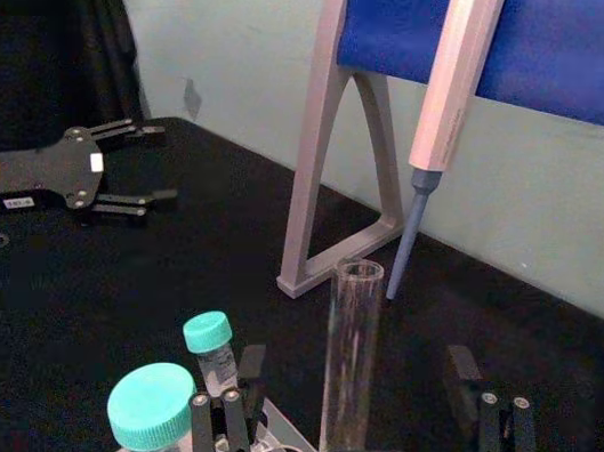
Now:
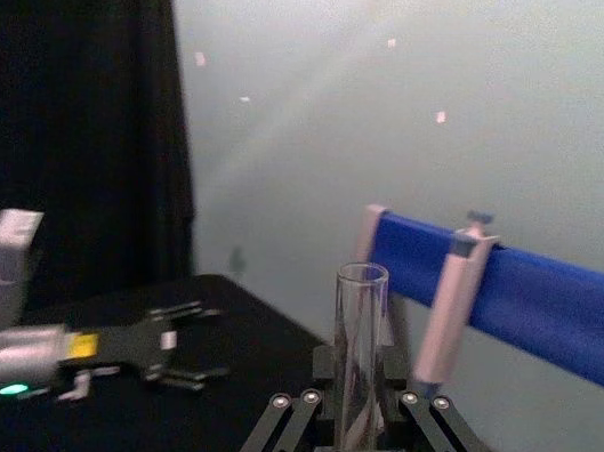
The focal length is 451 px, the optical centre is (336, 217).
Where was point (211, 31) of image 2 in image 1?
out of view
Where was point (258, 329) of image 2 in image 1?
[221, 165]
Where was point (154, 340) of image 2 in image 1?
[78, 164]
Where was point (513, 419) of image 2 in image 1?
[513, 228]
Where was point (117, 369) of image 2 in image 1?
[28, 198]
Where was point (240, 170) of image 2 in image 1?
out of view
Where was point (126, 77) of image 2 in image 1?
out of view
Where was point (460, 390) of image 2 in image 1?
[452, 205]
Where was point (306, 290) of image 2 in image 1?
[271, 117]
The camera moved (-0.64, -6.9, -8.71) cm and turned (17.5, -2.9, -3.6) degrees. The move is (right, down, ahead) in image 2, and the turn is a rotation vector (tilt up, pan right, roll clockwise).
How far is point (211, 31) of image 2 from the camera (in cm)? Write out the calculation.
Same point in image 1: out of view, so can't triangulate
Depth ≈ 86.8 cm
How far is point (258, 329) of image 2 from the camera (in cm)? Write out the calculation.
Same point in image 1: (221, 165)
Lens distortion: small
Without the rotation = (221, 165) rotated by (-17.5, 2.9, 3.6) degrees = (243, 297)
Parallax in y = 297 - 329 = -32 px
Pixels from centre = 297 - 217 = 80 px
Depth = (focal length × move down - pixels from centre × move ahead) / parallax = (451 × (-6.9) - 80 × (-8.71)) / (-32) = (-3111.9 - (-696.8)) / (-32) = -2415.1 / (-32) = 75.5 cm
